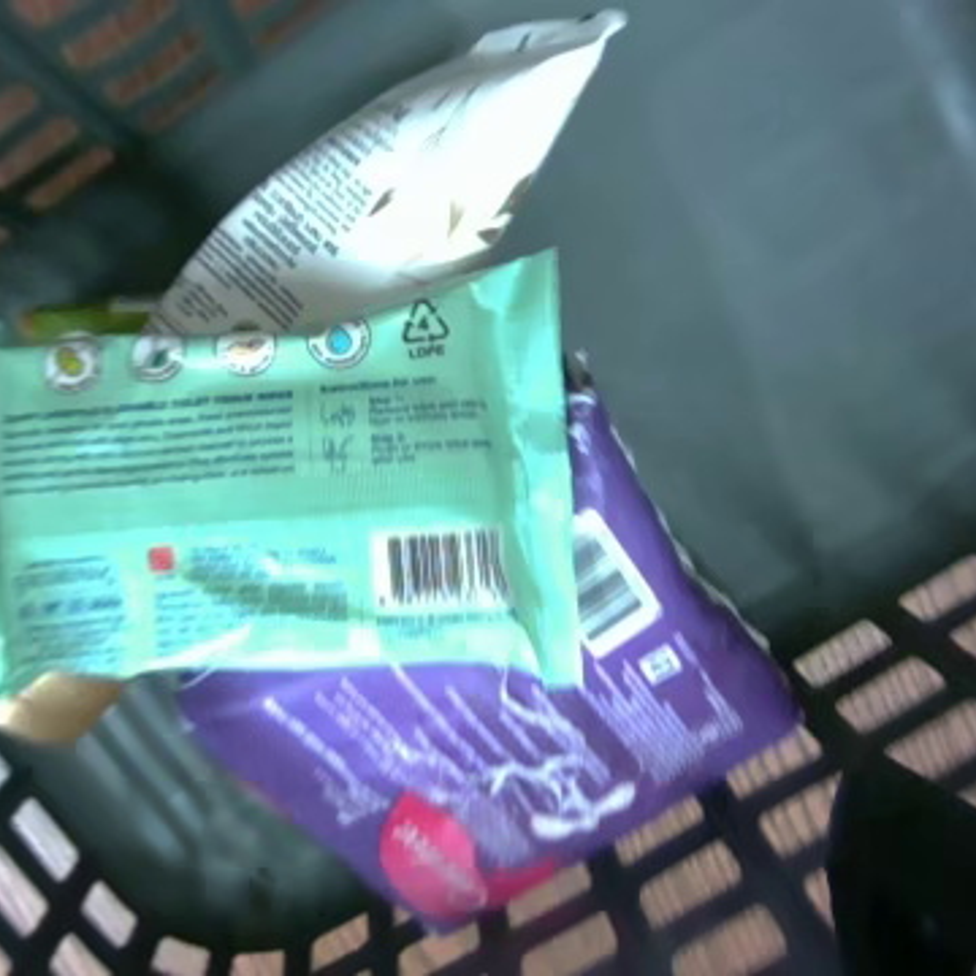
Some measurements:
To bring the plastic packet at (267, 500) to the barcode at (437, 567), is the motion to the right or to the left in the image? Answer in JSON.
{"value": "right"}

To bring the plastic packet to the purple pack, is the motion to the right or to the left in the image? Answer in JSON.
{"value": "right"}

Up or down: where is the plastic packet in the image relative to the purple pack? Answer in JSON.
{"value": "up"}

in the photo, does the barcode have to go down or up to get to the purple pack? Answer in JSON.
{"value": "down"}

